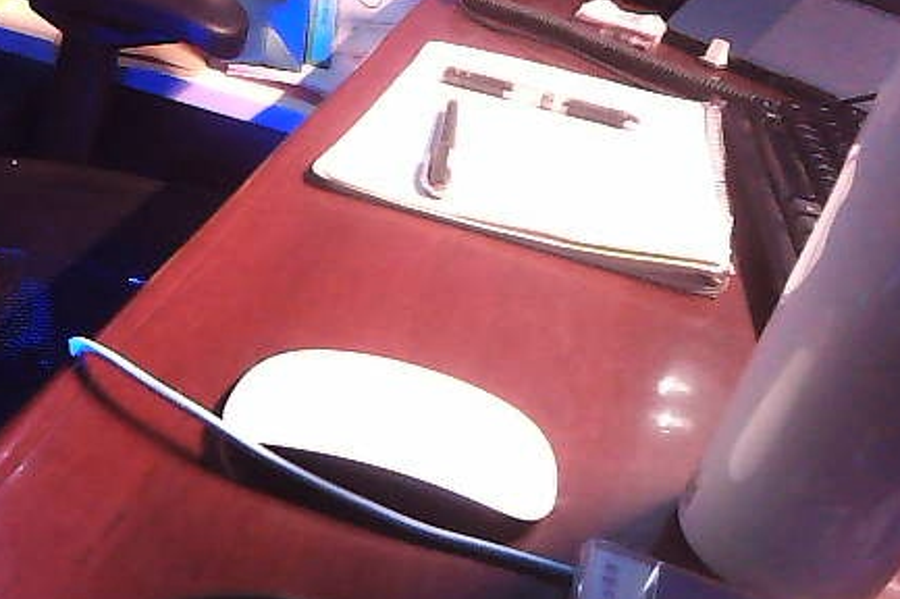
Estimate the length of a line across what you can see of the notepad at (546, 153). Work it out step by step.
True size ≈ 22.0 cm
Edge pixels: (375, 105), (729, 206)
Size in the image = √((729 - 375)² + (206 - 105)²) = 368 px
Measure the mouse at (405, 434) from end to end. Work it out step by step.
True size ≈ 11.5 cm
Edge pixels: (236, 384), (556, 480)
Size in the image = √((556 - 236)² + (480 - 384)²) = 334 px
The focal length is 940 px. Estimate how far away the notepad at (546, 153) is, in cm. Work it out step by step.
Depth = focal length · true size / size in the image = 940 · 22.0 / 368 = 56.2 cm
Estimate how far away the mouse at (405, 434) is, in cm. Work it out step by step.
Depth = focal length · true size / size in the image = 940 · 11.5 / 334 = 32.4 cm
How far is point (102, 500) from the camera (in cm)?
28.5
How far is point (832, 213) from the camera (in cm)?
25.8
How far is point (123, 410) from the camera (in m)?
0.320
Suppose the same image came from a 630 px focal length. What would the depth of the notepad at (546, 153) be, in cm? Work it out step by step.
Depth = focal length · true size / size in the image = 630 · 22.0 / 368 = 37.7 cm
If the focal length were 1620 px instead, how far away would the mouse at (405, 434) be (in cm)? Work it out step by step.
Depth = focal length · true size / size in the image = 1620 · 11.5 / 334 = 55.8 cm
